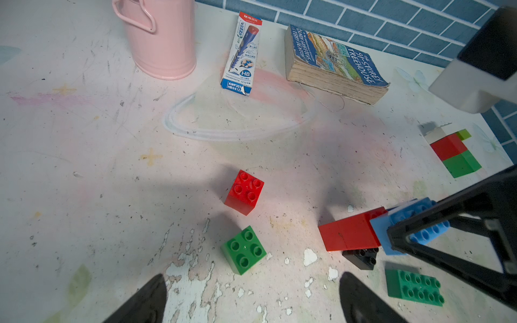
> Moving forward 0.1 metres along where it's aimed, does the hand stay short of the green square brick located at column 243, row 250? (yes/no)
no
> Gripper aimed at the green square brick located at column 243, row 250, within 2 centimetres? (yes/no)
no
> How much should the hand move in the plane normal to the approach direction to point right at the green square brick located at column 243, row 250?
left 0.009 metres, down 0.055 metres
